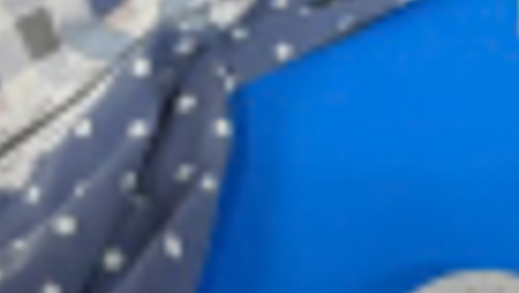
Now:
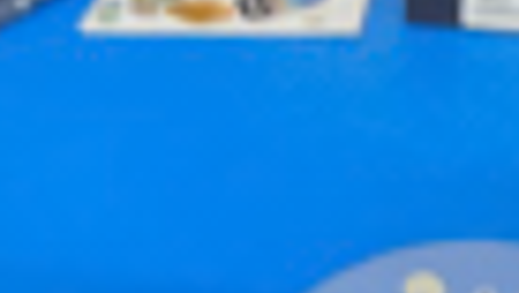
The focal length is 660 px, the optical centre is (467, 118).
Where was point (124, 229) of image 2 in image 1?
out of view
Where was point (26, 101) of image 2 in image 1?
[506, 140]
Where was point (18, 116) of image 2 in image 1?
[510, 164]
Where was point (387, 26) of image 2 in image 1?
out of view
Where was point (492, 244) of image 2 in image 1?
out of view
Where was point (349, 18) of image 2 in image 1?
out of view
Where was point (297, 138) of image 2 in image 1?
out of view
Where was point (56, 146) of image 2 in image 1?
out of view
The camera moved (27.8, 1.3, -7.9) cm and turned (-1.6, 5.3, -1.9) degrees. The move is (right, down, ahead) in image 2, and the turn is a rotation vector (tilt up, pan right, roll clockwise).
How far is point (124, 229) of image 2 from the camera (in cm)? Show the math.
Same point in image 1: out of view, so can't triangulate
Estimated depth ≈ 29.8 cm
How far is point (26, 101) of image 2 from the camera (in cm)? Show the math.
Same point in image 1: (506, 140)
Lens distortion: too large to triangulate
Estimated depth ≈ 35.8 cm
